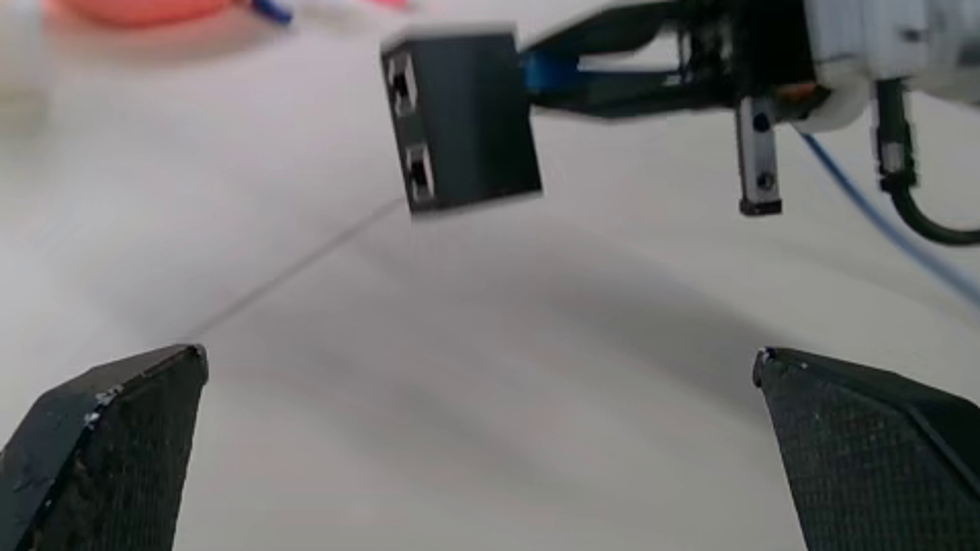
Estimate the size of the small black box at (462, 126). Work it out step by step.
True span ≈ 5.4 cm
Endpoints: (446, 35), (477, 203)
Span in the image = √((477 − 446)² + (203 − 35)²) = 171 px
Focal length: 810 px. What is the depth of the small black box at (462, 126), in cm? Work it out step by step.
Distance from the camera = focal length × true span ÷ span in the image = 810 × 5.4 ÷ 171 = 25.6 cm
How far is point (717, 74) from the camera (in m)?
0.276
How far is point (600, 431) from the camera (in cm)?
30.2
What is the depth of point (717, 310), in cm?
37.0
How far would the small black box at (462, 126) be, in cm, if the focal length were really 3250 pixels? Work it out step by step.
Distance from the camera = focal length × true span ÷ span in the image = 3250 × 5.4 ÷ 171 = 102.6 cm
